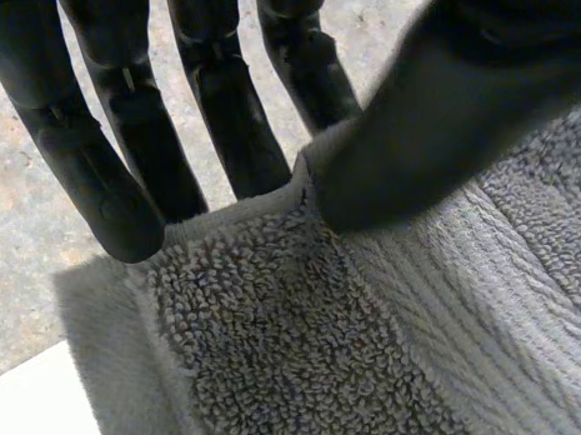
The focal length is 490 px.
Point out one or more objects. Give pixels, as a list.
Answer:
- towel (392, 386)

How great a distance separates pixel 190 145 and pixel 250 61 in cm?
10.7

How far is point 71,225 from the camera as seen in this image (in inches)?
18.08

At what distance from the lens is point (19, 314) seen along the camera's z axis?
1.462ft

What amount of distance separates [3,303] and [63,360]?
91 millimetres

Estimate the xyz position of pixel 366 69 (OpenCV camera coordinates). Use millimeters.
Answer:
(84, -164, 561)

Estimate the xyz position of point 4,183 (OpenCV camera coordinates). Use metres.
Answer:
(-0.261, -0.032, 0.436)

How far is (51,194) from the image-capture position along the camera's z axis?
0.453m

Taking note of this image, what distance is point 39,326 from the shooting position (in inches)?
17.76

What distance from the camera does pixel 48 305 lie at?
1.484 feet

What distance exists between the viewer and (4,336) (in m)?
0.442

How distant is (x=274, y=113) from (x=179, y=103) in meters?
0.099

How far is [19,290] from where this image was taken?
17.52 inches

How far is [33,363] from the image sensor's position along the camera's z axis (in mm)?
435
